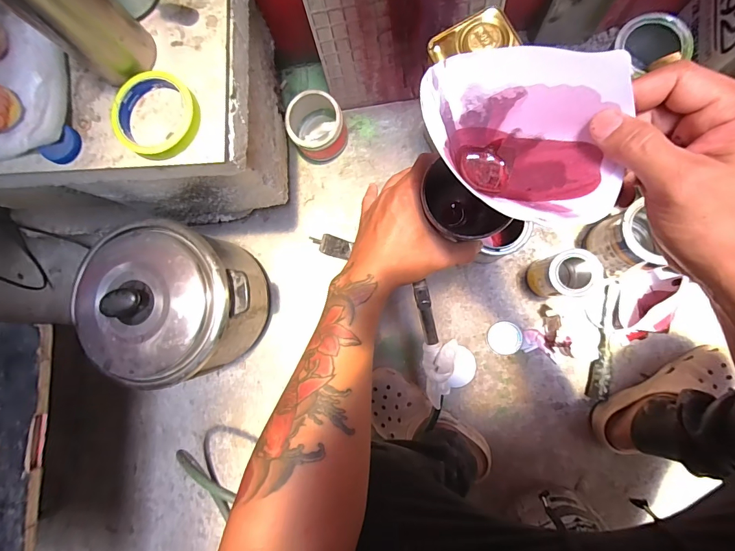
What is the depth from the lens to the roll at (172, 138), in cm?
40.9
